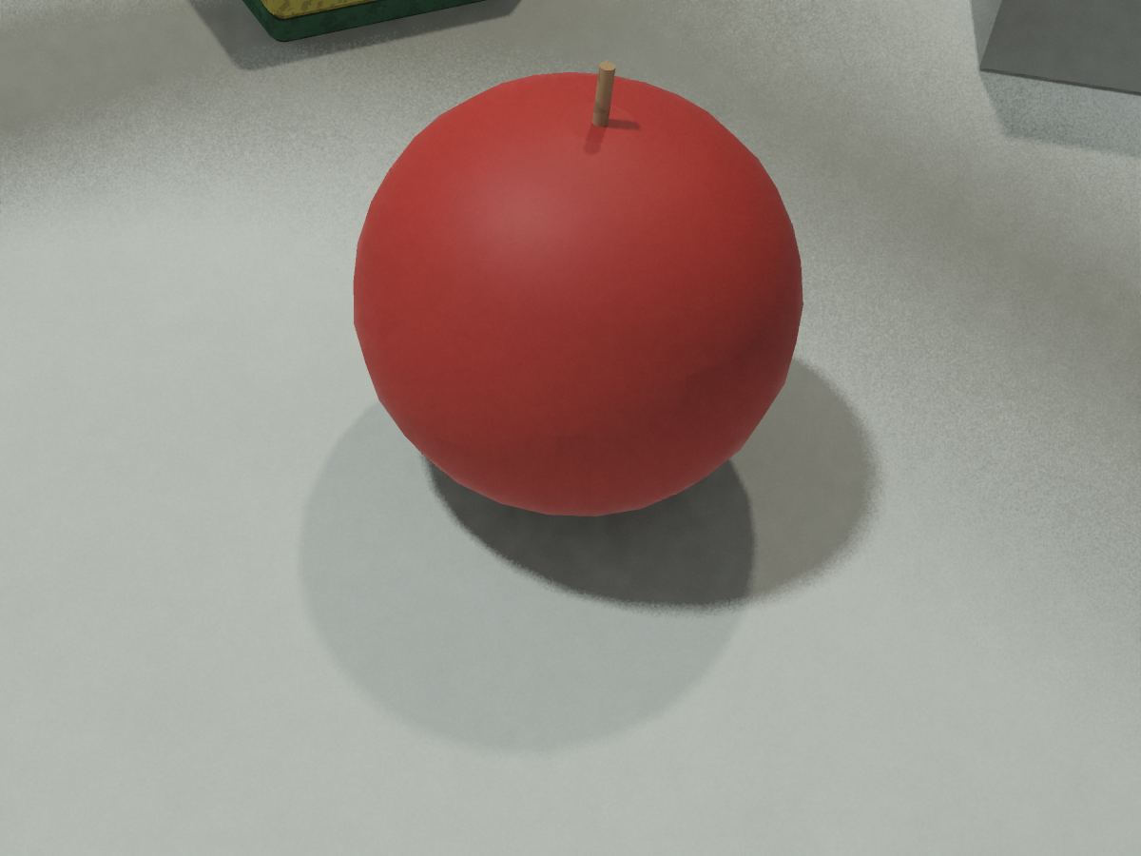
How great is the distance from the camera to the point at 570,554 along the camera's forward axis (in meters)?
0.263

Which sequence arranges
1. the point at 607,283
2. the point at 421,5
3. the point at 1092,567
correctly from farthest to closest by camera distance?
1. the point at 421,5
2. the point at 1092,567
3. the point at 607,283

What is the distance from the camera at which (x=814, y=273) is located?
32.6 cm

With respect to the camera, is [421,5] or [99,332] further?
[421,5]

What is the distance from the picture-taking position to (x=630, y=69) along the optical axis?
0.377m

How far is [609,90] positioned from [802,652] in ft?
0.328

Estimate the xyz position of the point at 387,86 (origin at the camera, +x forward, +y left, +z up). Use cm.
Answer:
(36.1, 4.5, 8.4)

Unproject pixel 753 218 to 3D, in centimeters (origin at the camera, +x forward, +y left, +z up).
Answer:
(23.4, -2.9, 3.3)

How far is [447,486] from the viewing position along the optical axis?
27.2 cm

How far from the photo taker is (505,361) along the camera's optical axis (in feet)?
0.732

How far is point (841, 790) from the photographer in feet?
0.771

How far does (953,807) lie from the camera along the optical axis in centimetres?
23.5

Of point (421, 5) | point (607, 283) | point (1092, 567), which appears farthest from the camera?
point (421, 5)

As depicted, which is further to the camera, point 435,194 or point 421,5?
point 421,5

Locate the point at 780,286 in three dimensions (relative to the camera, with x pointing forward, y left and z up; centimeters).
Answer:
(23.7, -3.4, 2.3)

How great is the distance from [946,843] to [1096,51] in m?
0.238

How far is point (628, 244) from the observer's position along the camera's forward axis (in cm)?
22.1

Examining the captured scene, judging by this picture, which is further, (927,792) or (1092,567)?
(1092,567)

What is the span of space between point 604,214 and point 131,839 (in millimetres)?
116

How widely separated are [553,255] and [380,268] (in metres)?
0.032

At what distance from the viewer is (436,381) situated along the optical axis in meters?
0.230

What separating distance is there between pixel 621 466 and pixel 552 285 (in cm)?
3.2

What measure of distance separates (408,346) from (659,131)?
0.052m
